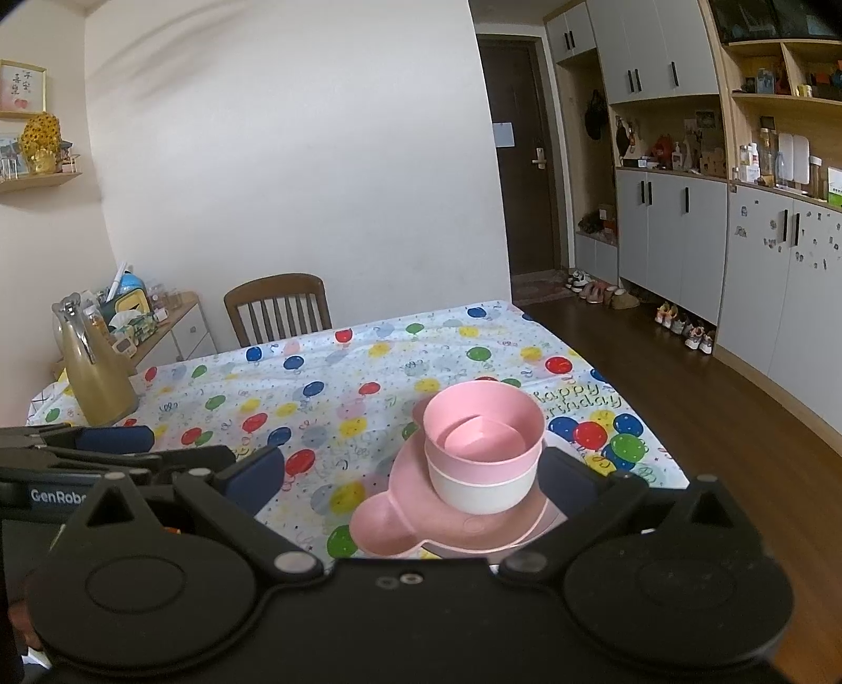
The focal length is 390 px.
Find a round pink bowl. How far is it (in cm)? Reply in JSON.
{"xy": [483, 431], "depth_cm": 38.6}
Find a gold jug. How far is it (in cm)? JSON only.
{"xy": [98, 376], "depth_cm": 61.3}
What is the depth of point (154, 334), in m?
1.092
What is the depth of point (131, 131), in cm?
107.5
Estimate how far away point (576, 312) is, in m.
2.594
